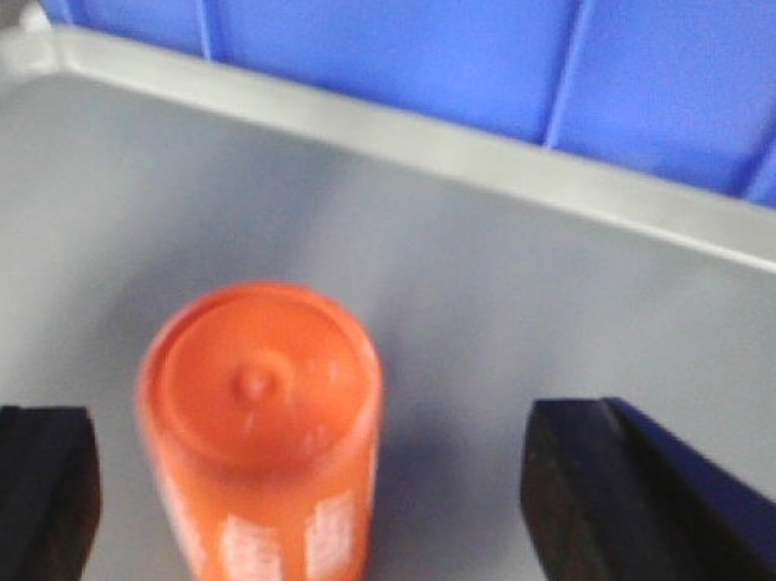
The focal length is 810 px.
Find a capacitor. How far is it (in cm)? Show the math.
Pixel: (262, 442)
Edges: (146, 446), (374, 467)
Apparent size = √((374 − 146)² + (467 − 446)²) = 229 px
Physical size ≈ 4.4 cm
Distance = focal length × physical size / apparent size = 810 × 4.4 / 229 = 15.6 cm
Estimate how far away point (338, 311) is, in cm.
15.9
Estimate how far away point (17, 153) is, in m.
0.314
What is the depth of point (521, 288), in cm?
25.7
